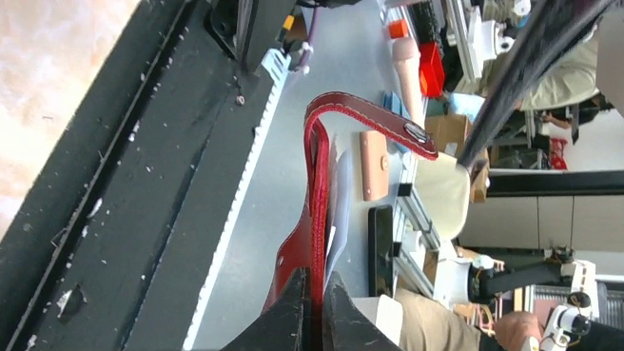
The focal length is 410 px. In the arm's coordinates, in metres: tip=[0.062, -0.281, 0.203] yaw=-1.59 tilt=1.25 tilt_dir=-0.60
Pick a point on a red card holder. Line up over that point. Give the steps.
Red card holder: pixel (343, 105)
Where the gripper would land: (40, 265)
Gap right in the picture ~ -0.013 m, ignoring height (the point only appears right of the landing spot because of the viewpoint)
Gap up in the picture ~ 0.058 m
Picture right, in the arm's axes = (cos(yaw), sin(yaw)) = (cos(-1.59), sin(-1.59)) = (-0.019, -1.000)
Picture up, in the arm's axes = (-sin(yaw), cos(yaw)) = (1.000, -0.019)
Move = gap right * picture right + gap up * picture up = -0.013 * (-0.019, -1.000) + 0.058 * (1.000, -0.019) = (0.058, 0.012) m
Goal = tip + move = (0.062, -0.281) + (0.058, 0.012) = (0.120, -0.269) m
Distance to move = sqrt(0.058**2 + 0.012**2) = 0.059 m
Lined up already (within 0.02 m)? 0.059 >= 0.02, so no
